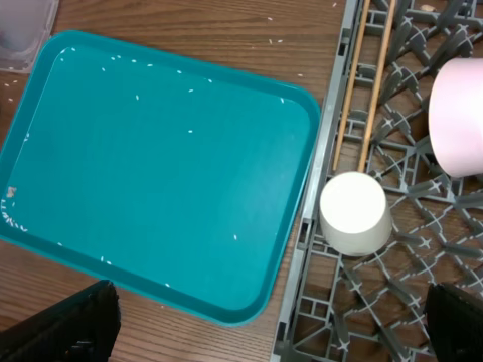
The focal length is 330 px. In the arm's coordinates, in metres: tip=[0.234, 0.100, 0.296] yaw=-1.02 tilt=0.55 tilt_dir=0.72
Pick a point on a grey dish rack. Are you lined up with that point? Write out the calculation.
Grey dish rack: pixel (480, 239)
Where the gripper would land: (296, 241)
Gap right in the picture ~ 0.202 m
Gap up in the picture ~ -0.001 m
Picture right, in the arm's axes = (cos(yaw), sin(yaw)) = (cos(-1.02), sin(-1.02)) = (0.523, -0.852)
Picture up, in the arm's axes = (-sin(yaw), cos(yaw)) = (0.852, 0.523)
Move = gap right * picture right + gap up * picture up = 0.202 * (0.523, -0.852) + (-0.001) * (0.852, 0.523) = (0.105, -0.173) m
New position = tip + move = (0.234, 0.100) + (0.105, -0.173) = (0.339, -0.073) m
Length of the move = sqrt(0.105**2 + (-0.173)**2) = 0.202 m
Lined up (within 0.02 m)? 0.202 >= 0.02, so no
